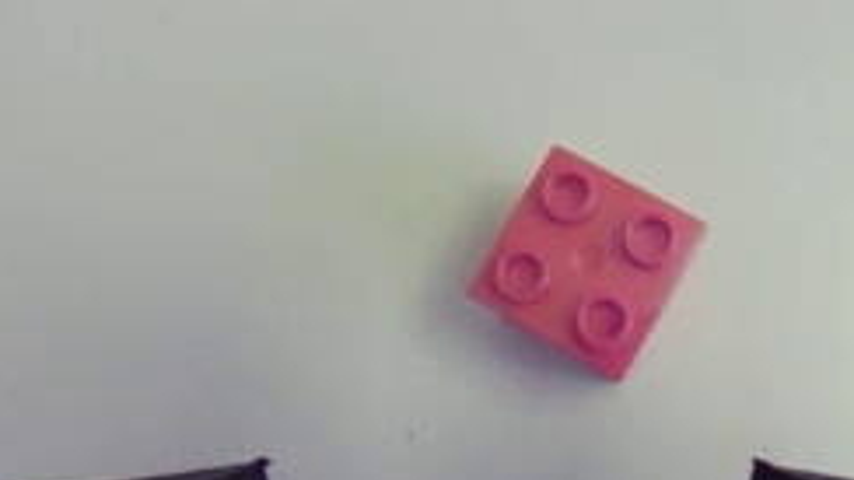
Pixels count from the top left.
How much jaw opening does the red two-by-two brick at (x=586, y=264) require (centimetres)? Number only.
3.1
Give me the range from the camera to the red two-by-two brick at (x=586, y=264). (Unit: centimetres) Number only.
13.7
